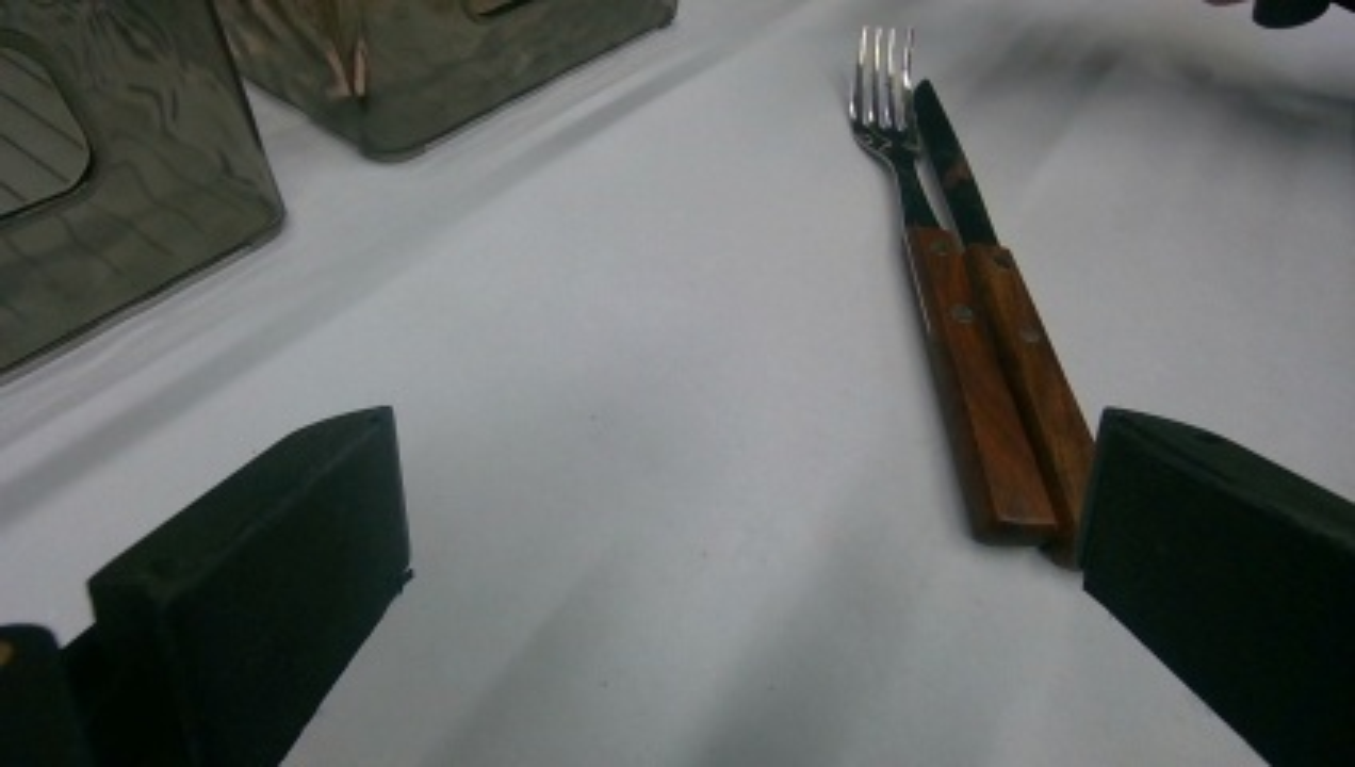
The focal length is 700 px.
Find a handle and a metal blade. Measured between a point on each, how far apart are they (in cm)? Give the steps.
Handle: pixel (995, 458), depth ≈ 15.0 cm
Metal blade: pixel (947, 158), depth ≈ 23.7 cm
Difference across the image ≈ 9.7 cm
Depth difference = 23.7 - 15.0 = 8.7 cm
Straight-line distance = √(difference across the image² + depth difference²) = √(9.7² + 8.7²) = 13.0 cm
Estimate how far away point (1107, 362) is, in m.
0.192
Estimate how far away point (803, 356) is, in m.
0.177
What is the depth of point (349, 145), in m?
0.204
